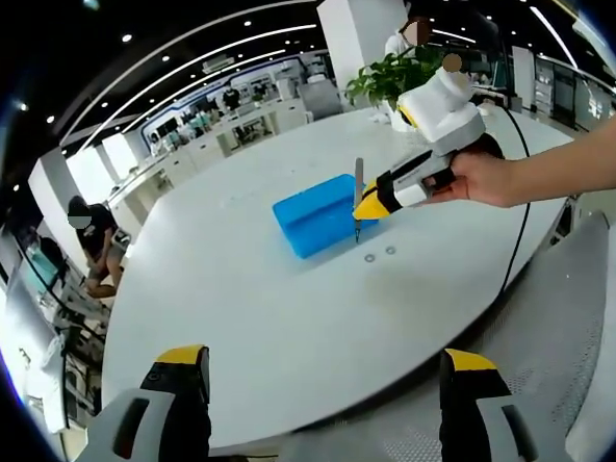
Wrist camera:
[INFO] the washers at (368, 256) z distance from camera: 0.331 meters
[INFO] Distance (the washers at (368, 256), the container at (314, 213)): 0.162 meters
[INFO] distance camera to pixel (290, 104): 2.380 meters
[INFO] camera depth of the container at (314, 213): 0.450 meters
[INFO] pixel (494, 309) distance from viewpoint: 0.197 meters
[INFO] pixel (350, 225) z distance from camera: 0.362 meters
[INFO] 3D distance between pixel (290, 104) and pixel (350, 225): 2.560 meters
